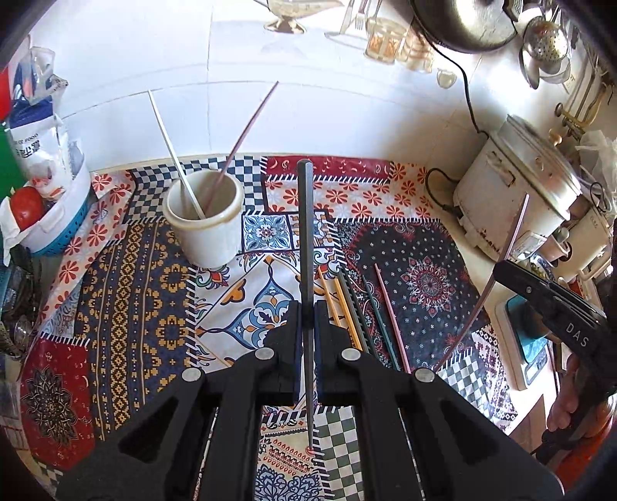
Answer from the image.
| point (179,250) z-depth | 29 cm |
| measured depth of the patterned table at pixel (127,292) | 24 cm |
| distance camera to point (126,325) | 21 cm |
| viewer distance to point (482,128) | 38 cm |
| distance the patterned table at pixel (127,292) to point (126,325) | 4 cm |
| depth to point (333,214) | 38 cm |
